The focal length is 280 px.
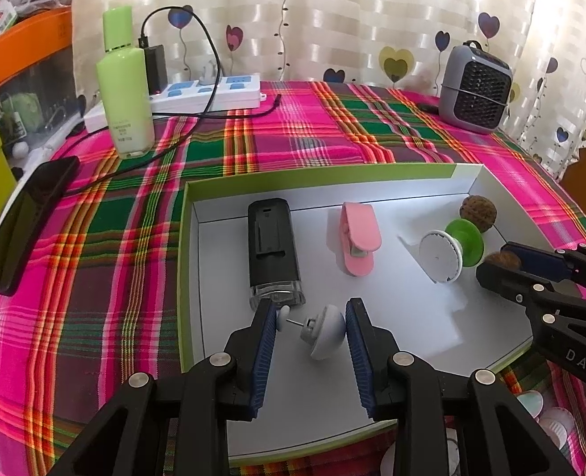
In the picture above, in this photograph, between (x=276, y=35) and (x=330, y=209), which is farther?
(x=276, y=35)

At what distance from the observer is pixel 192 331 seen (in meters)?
0.11

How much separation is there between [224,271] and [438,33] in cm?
56.5

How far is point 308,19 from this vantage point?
0.35m

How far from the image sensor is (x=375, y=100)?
0.38 metres

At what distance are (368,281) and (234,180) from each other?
0.10 m

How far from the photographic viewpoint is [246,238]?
6.81 inches

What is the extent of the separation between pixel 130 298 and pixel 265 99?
303mm

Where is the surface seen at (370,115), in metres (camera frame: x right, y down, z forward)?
(0.101, -0.162, 0.328)

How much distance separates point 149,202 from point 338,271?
15.0 centimetres

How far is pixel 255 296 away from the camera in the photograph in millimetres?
128

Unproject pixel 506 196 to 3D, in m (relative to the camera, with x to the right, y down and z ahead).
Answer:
(0.177, -0.035, 0.176)

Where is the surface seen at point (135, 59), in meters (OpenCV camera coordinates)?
(-0.144, -0.158, 0.178)

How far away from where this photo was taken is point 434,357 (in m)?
0.12

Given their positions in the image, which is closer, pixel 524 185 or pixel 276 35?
pixel 524 185

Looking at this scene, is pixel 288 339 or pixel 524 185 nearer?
pixel 288 339

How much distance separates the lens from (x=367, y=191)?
0.19 metres

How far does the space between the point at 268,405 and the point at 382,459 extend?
0.189 feet

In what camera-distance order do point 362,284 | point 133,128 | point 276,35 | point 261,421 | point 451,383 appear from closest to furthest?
point 451,383 < point 261,421 < point 362,284 < point 133,128 < point 276,35

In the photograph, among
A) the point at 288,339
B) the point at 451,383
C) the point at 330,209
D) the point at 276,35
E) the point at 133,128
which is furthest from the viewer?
the point at 276,35

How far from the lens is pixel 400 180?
19.1cm

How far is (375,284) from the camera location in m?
0.15

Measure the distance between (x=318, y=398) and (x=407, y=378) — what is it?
0.06m
